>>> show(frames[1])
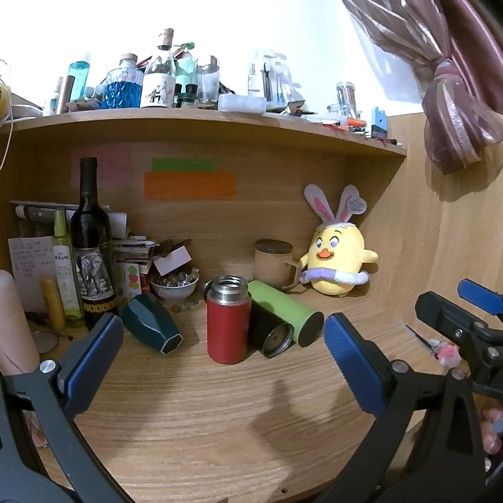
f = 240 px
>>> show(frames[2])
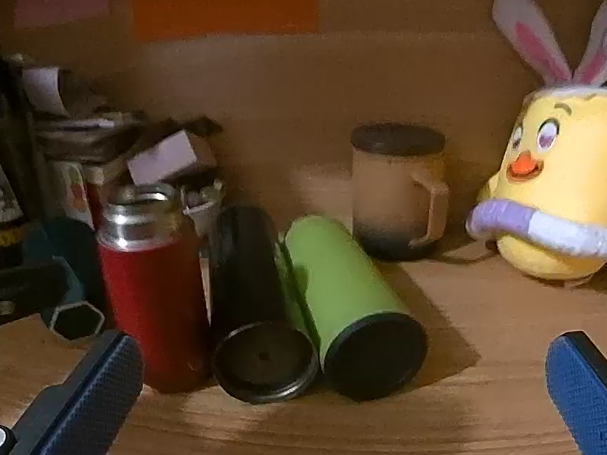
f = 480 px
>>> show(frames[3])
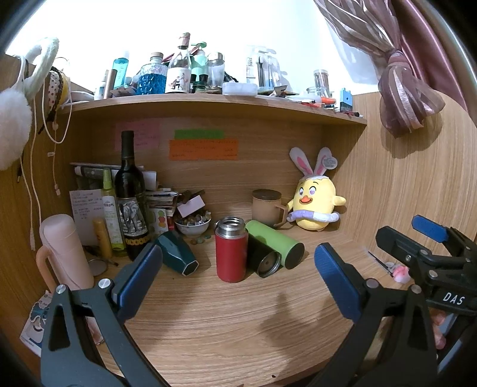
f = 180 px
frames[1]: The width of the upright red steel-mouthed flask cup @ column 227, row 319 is 0.059 metres.
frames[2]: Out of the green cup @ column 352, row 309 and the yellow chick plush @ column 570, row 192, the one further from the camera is the yellow chick plush.
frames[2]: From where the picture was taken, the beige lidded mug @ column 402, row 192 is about 0.424 metres away.
